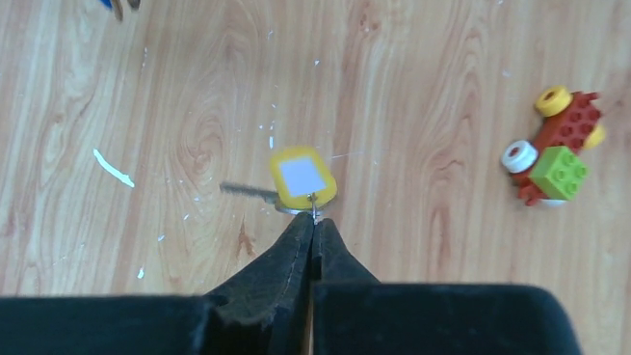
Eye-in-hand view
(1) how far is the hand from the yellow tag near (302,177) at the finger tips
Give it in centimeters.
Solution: 2.1 centimeters.
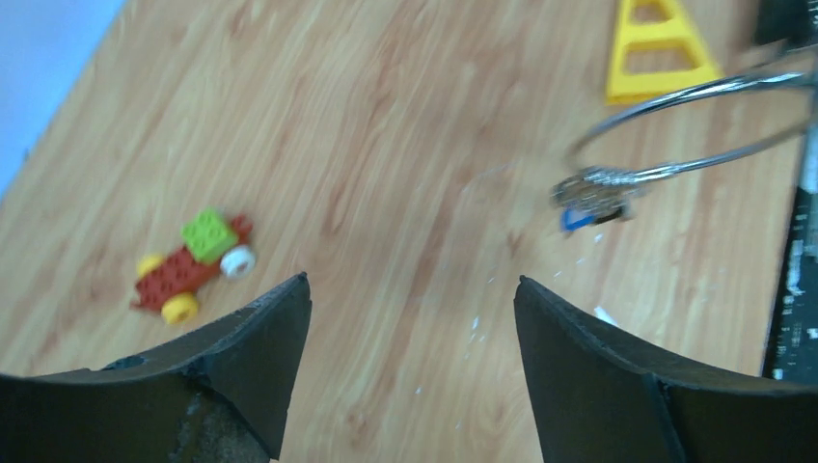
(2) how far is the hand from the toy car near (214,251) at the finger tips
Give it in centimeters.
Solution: 25.1 centimeters.
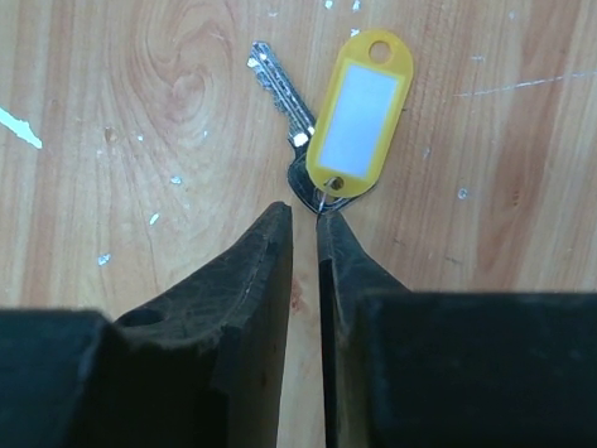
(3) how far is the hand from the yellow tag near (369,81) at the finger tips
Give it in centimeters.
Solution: 4.2 centimeters.
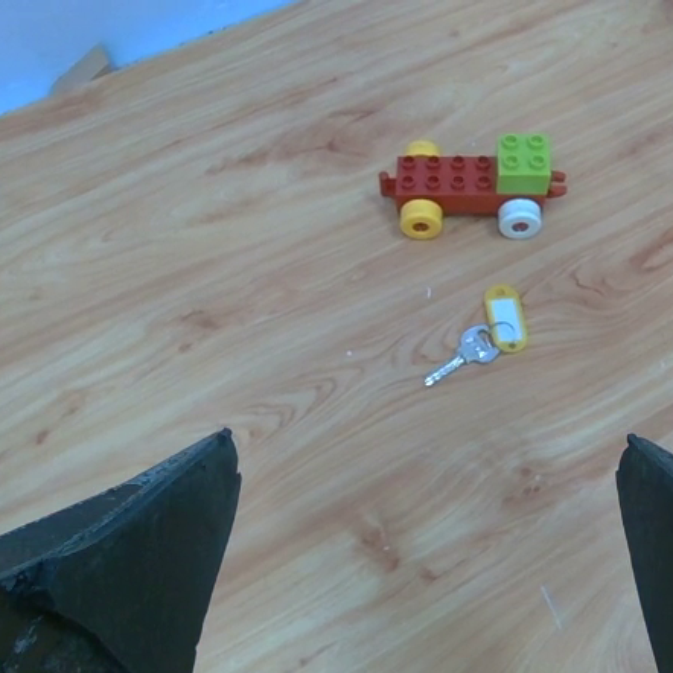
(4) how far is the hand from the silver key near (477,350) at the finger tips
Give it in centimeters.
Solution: 25.5 centimeters.
